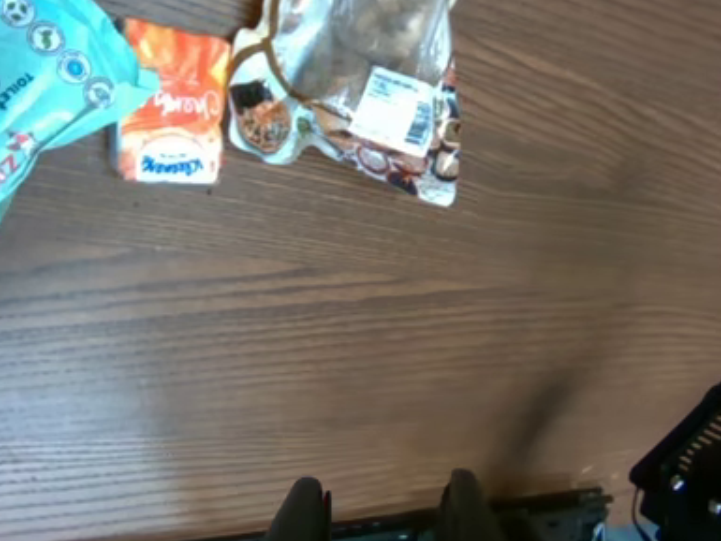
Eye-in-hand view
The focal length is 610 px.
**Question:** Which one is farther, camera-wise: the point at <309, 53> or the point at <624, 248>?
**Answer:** point at <624, 248>

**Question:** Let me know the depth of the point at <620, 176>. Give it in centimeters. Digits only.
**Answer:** 48.9

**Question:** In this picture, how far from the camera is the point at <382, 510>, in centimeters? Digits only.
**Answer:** 49.2

